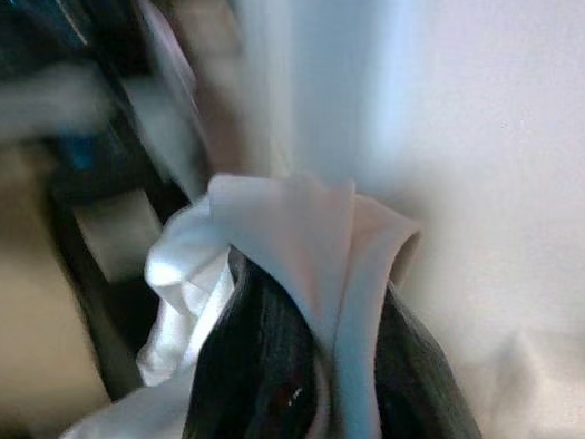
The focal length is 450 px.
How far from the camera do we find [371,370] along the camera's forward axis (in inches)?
2.42

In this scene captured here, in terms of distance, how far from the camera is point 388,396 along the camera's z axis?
0.060 meters

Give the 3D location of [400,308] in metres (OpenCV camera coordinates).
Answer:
(0.016, 0.013, 0.067)

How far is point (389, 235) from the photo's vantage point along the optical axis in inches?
3.00

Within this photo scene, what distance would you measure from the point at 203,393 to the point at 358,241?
0.034 meters

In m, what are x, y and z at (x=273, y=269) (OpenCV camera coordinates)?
(-0.003, 0.008, 0.070)

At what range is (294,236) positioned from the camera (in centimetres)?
7.5

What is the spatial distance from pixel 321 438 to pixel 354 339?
0.013m

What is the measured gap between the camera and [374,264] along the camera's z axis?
0.230ft

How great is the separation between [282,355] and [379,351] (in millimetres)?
13

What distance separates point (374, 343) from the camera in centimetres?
6.3

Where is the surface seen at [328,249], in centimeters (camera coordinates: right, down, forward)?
(0.6, 0.5, 7.3)

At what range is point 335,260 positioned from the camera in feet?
0.236

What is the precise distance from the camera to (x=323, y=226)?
3.03 inches

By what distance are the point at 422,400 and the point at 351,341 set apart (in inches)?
0.45

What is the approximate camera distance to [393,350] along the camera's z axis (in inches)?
2.47
